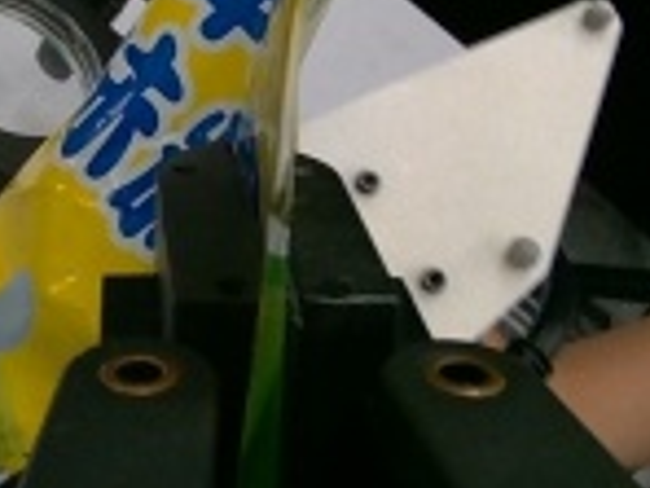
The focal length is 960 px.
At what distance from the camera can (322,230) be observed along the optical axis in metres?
0.094

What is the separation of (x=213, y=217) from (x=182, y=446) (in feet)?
0.108

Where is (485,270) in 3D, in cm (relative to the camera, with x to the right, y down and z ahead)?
(2.9, 0.5, 18.6)

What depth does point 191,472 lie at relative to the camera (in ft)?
0.208

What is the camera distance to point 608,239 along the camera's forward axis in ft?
5.526

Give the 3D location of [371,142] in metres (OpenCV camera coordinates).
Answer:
(0.008, -0.019, 0.183)

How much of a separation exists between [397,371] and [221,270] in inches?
0.71

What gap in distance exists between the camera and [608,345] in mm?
374

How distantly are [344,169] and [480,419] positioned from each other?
113 millimetres

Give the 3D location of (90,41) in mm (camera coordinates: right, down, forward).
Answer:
(-73, -63, 287)

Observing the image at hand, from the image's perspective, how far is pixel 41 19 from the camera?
288mm

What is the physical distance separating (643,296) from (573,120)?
4.697 ft

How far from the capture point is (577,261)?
5.380ft

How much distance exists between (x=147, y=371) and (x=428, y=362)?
2.3 cm

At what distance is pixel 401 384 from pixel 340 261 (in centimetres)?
1.6

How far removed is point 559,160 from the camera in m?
0.191

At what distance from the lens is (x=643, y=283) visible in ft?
5.099

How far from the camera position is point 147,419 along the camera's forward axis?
0.068 metres
